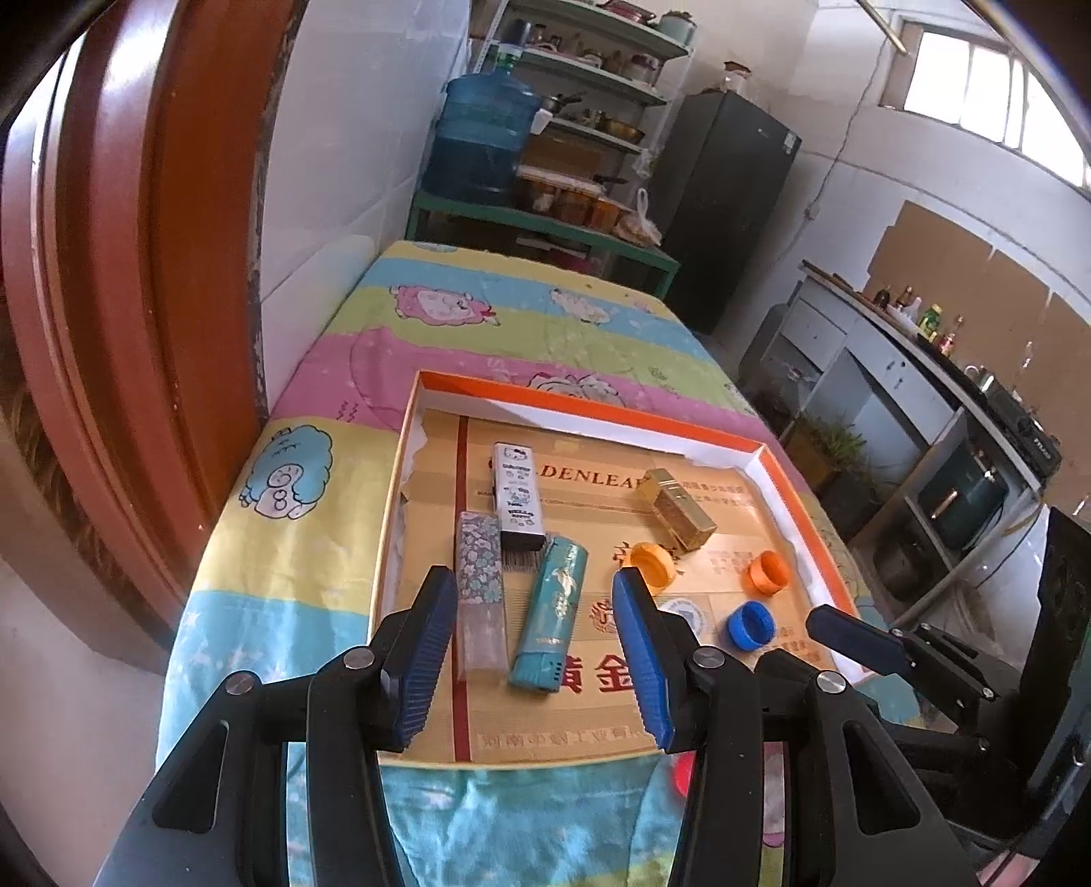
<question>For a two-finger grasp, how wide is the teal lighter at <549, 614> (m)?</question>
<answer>I'd put it at 0.023 m.</answer>
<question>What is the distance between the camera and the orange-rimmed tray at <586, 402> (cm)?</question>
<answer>The depth is 29.8 cm.</answer>
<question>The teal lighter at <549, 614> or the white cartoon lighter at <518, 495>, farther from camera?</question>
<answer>Probably the white cartoon lighter.</answer>
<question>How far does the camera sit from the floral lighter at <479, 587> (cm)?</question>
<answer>Close to 17.7 cm.</answer>
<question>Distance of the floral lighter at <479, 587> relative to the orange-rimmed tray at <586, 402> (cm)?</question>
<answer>My estimate is 16.7 cm.</answer>
